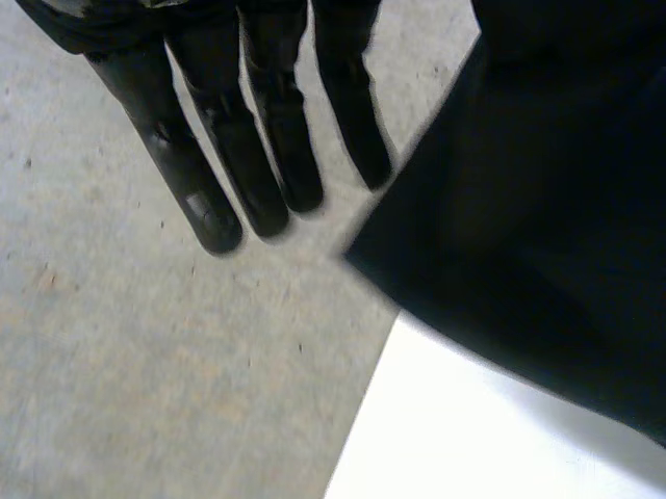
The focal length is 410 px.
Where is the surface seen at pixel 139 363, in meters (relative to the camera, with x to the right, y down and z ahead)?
(-0.233, 0.133, 0.487)

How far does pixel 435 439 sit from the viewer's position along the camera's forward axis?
0.303m

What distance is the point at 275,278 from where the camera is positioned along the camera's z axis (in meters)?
0.518

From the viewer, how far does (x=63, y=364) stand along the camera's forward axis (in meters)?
0.475

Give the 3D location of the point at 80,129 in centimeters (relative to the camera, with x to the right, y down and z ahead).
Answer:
(-31.0, -15.2, 49.6)

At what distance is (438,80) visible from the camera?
1.864 feet

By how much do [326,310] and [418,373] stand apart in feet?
0.559

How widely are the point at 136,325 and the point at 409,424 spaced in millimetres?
338

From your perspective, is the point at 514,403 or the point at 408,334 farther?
the point at 408,334

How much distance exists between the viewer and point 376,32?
1.836 feet

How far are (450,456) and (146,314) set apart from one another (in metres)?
0.381

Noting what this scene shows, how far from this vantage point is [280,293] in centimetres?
51.7

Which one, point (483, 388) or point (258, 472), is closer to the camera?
point (483, 388)

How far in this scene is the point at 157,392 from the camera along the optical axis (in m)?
0.488

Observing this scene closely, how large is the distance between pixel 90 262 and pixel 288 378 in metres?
0.279

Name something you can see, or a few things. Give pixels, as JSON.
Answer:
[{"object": "dark cloth", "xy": [531, 198]}]

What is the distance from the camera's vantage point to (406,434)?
35.3 centimetres

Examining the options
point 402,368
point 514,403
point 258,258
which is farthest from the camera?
point 258,258
